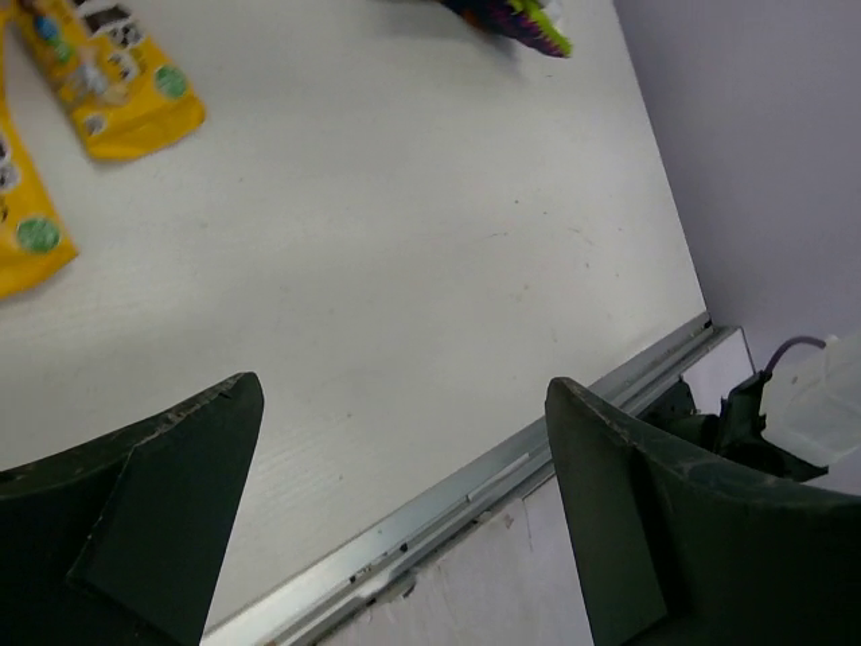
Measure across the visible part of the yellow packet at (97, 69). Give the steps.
Real span ~ 5.4 cm
Edges: (55, 94), (152, 39)
Span in pixels = sqrt((152 - 55)**2 + (94 - 39)**2) = 112 px
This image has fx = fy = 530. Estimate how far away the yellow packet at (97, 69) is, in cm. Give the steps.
Distance = focal length * real span / span in pixels = 530 * 5.4 / 112 = 25.6 cm
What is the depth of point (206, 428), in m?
0.113
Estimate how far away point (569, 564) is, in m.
0.431
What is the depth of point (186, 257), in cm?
28.3
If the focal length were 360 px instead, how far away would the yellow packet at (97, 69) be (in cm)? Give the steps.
Distance = focal length * real span / span in pixels = 360 * 5.4 / 112 = 17.4 cm
